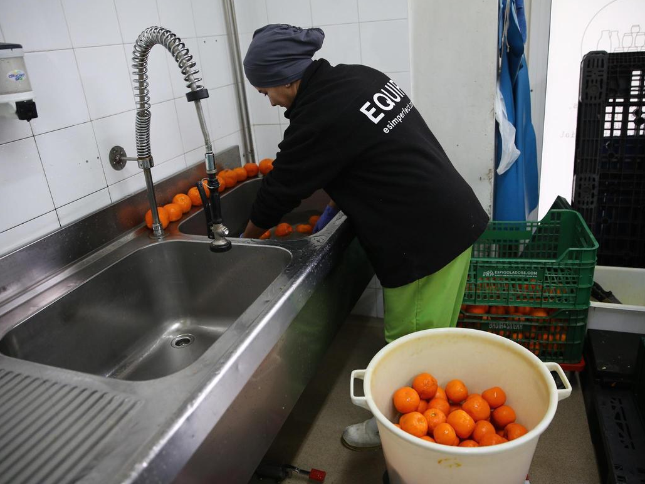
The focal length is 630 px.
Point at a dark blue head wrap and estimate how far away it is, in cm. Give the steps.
Pixel: (281, 54)
Edge pixels: (246, 73), (323, 31)
Size in pixels = sqrt((323 - 246)^2 + (73 - 31)^2) = 88 px
Real size ≈ 24.4 cm
Distance = focal length * real size / size in pixels = 630 * 24.4 / 88 = 174.7 cm
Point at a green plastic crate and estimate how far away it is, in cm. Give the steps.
Pixel: (534, 264)
Edge pixels: (467, 276), (597, 250)
Size in pixels = sqrt((597 - 467)^2 + (276 - 250)^2) = 133 px
Real size ≈ 46.3 cm
Distance = focal length * real size / size in pixels = 630 * 46.3 / 133 = 219.3 cm
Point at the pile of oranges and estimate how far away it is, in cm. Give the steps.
Pixel: (455, 413)
Edge pixels: (392, 400), (526, 428)
Size in pixels = sqrt((526 - 392)^2 + (428 - 400)^2) = 137 px
Real size ≈ 36.8 cm
Distance = focal length * real size / size in pixels = 630 * 36.8 / 137 = 169.2 cm
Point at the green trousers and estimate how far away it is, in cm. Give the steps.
Pixel: (426, 300)
Edge pixels: (384, 330), (469, 266)
Size in pixels = sqrt((469 - 384)^2 + (330 - 266)^2) = 106 px
Real size ≈ 33.1 cm
Distance = focal length * real size / size in pixels = 630 * 33.1 / 106 = 196.7 cm
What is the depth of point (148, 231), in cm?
200.0
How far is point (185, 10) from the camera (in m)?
2.235
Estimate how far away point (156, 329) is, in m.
1.898
